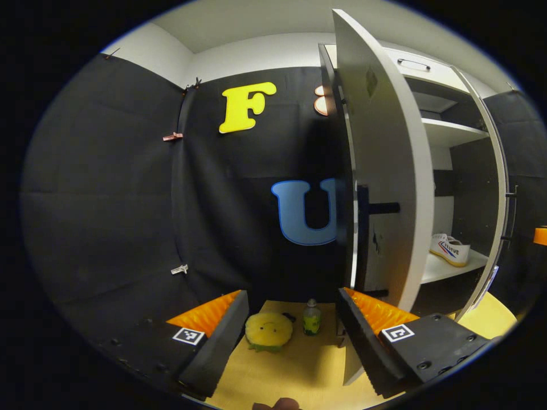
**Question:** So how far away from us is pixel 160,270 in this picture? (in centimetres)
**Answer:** About 65.2 cm.

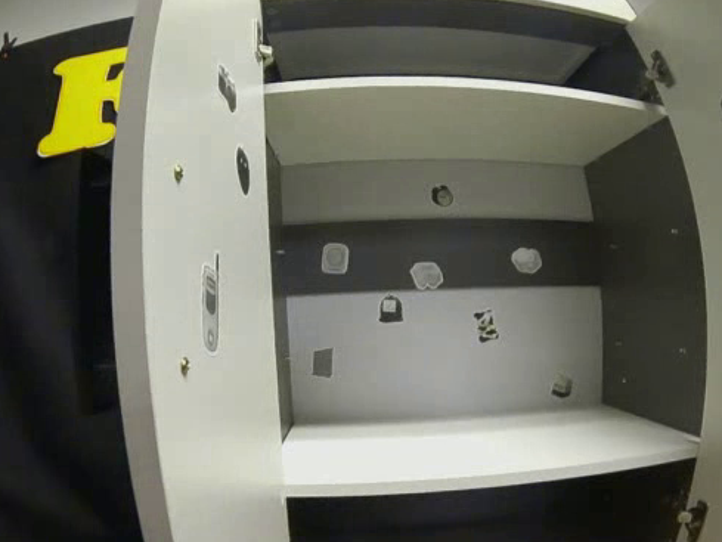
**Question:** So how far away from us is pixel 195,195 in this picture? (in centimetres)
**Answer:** About 22.6 cm.

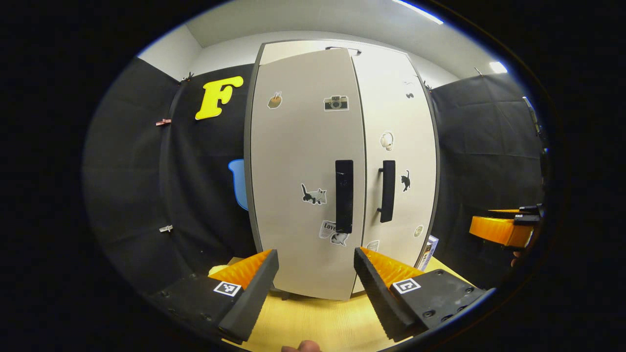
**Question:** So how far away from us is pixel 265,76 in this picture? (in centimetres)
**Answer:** About 32.2 cm.

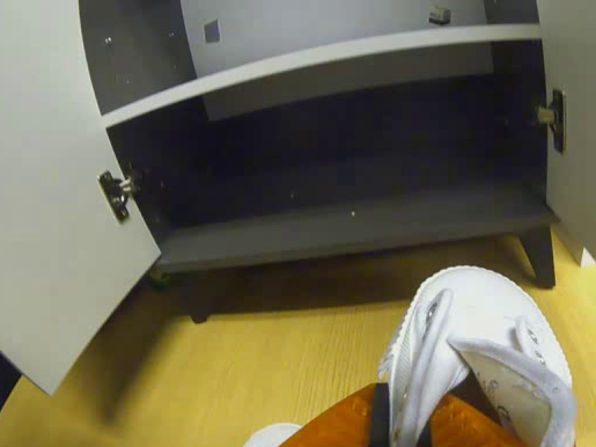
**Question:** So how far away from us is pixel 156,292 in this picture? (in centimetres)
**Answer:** About 62.2 cm.

